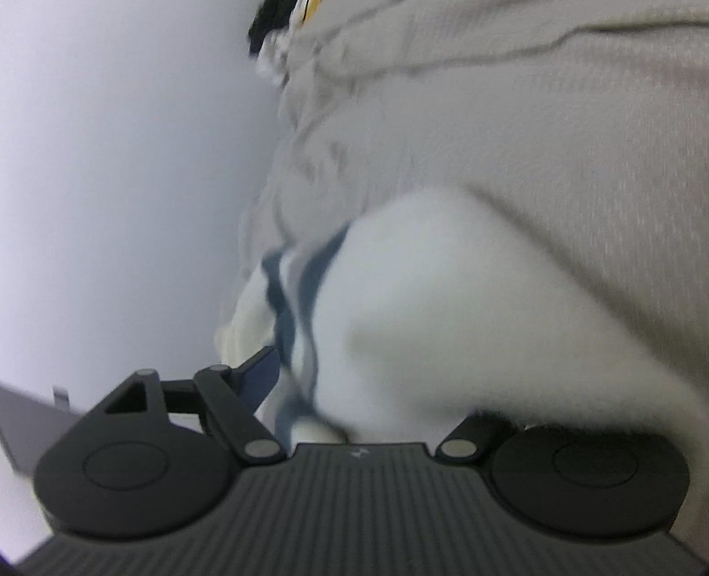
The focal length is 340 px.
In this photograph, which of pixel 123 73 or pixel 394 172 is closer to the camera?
pixel 394 172

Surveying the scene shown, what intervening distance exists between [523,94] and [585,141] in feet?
0.169

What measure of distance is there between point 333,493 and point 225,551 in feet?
0.068

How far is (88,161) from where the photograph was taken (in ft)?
2.860

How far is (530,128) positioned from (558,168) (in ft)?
0.101

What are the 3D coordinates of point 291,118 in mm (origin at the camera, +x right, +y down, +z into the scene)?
(-120, -317, 563)

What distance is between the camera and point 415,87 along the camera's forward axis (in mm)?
233

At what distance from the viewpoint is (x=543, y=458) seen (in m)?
0.051

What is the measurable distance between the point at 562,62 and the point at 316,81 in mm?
395

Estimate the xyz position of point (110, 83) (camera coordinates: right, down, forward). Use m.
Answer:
(-0.884, -0.722, 0.790)

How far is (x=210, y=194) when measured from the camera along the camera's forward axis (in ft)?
3.686

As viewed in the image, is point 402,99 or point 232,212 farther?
point 232,212

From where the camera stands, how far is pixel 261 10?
2.598ft

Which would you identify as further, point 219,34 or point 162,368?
point 162,368

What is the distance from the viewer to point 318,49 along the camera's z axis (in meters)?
0.403

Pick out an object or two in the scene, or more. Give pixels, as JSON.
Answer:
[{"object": "sleeve", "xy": [446, 318]}]

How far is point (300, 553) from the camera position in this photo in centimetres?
3.6

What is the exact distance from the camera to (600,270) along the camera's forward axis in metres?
0.104
